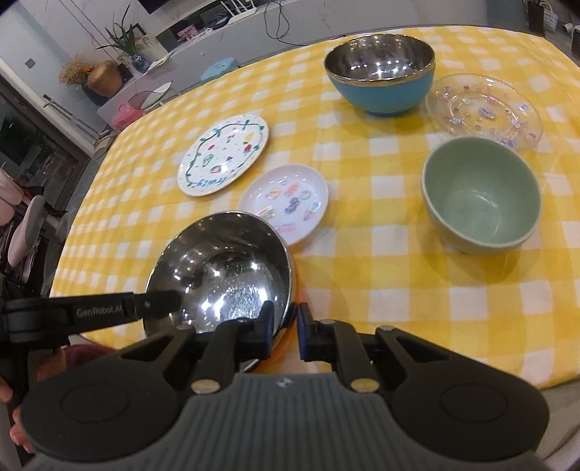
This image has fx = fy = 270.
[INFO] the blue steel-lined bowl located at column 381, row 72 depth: 27.2 cm
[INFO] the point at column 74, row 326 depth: 9.9 cm
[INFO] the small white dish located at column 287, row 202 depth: 28.0 cm
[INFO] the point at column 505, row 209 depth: 17.0 cm
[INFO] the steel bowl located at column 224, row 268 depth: 20.7 cm
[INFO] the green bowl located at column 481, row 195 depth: 18.9 cm
